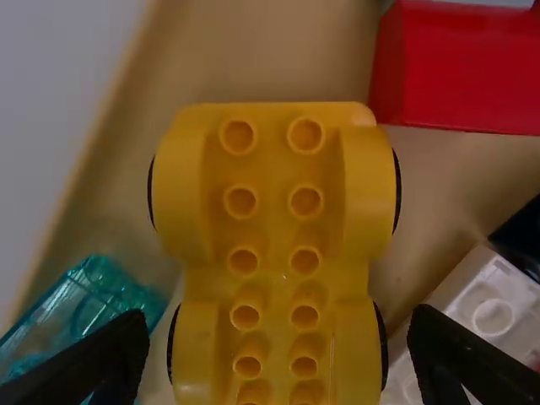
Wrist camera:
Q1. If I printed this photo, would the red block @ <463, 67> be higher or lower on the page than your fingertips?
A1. Higher

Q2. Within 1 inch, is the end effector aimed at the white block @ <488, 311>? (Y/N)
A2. N

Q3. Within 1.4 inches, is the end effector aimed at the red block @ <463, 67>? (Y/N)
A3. N

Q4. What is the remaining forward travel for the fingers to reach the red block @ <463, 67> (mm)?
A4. Approximately 9 millimeters

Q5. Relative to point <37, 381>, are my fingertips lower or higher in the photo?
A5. Higher

